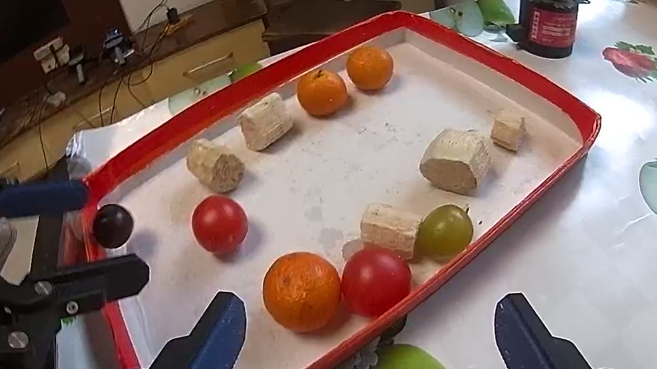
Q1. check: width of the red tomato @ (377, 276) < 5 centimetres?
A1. Yes

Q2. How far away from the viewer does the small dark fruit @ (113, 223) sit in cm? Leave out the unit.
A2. 20.2

